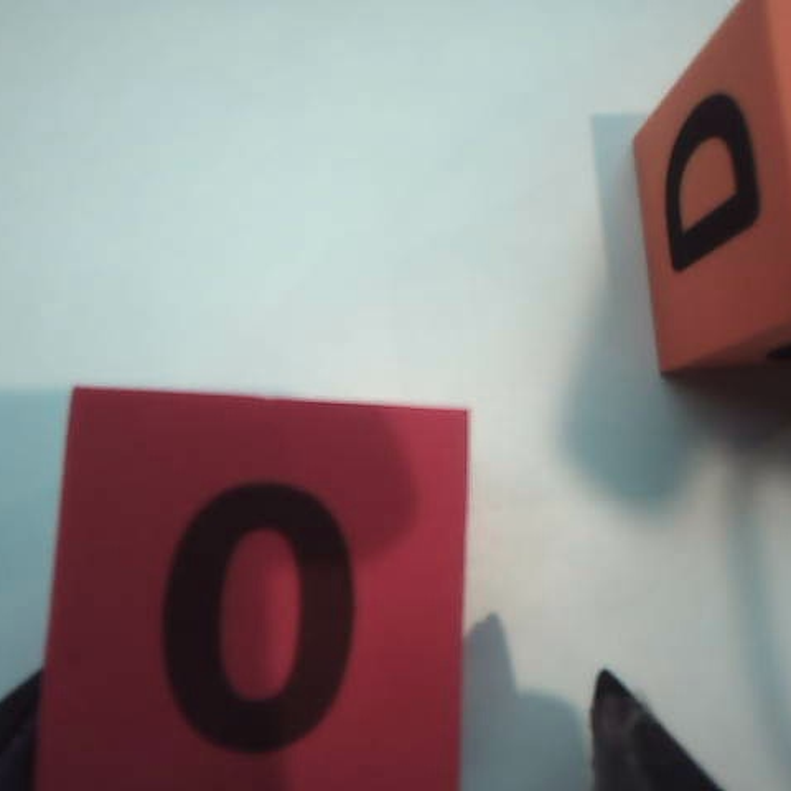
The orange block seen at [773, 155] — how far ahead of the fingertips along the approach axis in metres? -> roughly 0.047 meters
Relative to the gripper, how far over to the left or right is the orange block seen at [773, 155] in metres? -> 0.063 meters right
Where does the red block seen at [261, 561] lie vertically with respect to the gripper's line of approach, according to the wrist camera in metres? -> 0.019 meters up
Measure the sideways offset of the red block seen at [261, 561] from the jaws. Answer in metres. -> 0.007 meters left
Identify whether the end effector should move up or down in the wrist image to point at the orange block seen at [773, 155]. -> up
